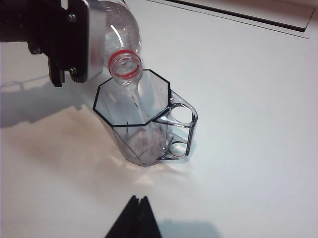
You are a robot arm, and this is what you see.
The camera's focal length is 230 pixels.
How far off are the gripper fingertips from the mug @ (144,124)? Around 115 mm, I'd say.
